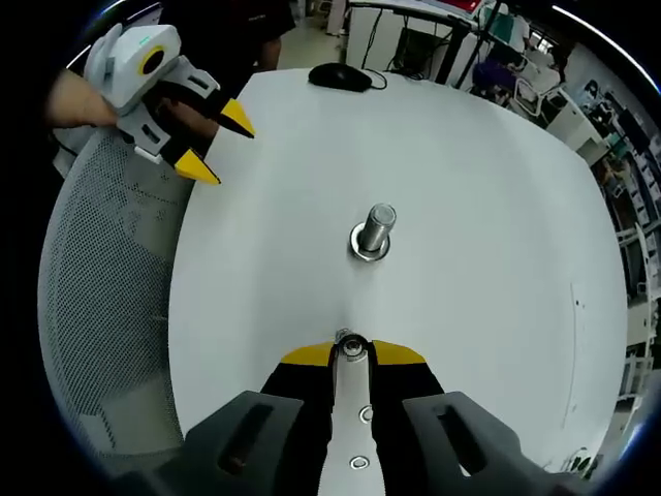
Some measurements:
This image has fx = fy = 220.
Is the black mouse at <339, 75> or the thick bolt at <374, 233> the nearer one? The nearer one is the thick bolt.
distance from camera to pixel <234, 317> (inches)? Looks like 7.1 in.
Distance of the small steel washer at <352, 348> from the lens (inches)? The depth is 4.9 in.
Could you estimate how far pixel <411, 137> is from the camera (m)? About 0.273 m.
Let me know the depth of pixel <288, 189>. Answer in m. Maybe 0.229 m.
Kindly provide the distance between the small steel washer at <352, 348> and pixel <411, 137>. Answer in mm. roughly 281 mm
